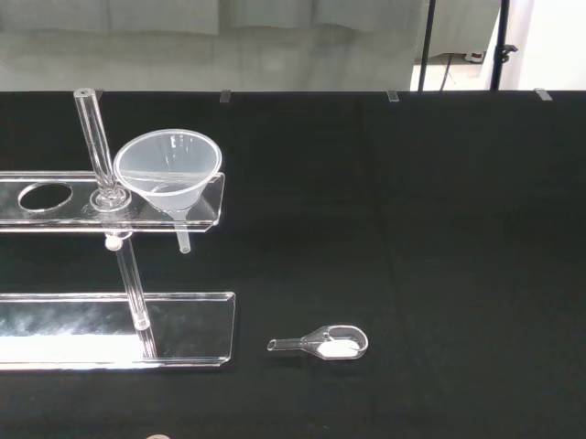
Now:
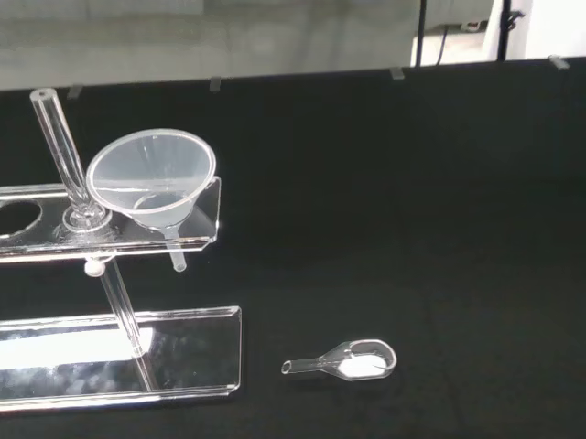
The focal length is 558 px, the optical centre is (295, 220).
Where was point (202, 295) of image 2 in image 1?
[202, 281]
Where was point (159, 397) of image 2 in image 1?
[159, 364]
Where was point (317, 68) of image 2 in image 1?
[322, 88]
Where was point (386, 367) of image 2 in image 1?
[360, 349]
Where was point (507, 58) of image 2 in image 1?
[500, 88]
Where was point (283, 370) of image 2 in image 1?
[268, 348]
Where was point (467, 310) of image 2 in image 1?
[435, 307]
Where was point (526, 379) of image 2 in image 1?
[482, 368]
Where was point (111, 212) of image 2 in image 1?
[131, 196]
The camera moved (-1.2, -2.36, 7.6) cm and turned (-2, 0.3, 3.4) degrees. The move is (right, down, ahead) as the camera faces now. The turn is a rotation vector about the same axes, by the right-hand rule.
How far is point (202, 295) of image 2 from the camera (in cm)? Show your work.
Match in image 1: (202, 281)
Lens distortion: small
Without the rotation = (202, 281) rotated by (2, -0.3, -3.4) degrees = (203, 267)
Shift in y = 267 - 295 = -28 px
Pixels from centre = 267 - 220 = 47 px
Depth = (focal length * move down - pixels from centre * move ahead) / shift = (558 * (-2.36) - 47 * 7.6) / (-28) = (-1316.88 - 357.2) / (-28) = -1674.08 / (-28) = 59.8 cm
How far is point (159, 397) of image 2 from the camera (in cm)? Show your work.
Match in image 1: (159, 364)
Lens distortion: small
Without the rotation = (159, 364) rotated by (2, -0.3, -3.4) degrees = (165, 351)
Shift in y = 351 - 397 = -46 px
Pixels from centre = 351 - 220 = 131 px
Depth = (focal length * move down - pixels from centre * move ahead) / shift = (558 * (-2.36) - 131 * 7.6) / (-46) = (-1316.88 - 995.6) / (-46) = -2312.48 / (-46) = 50.3 cm
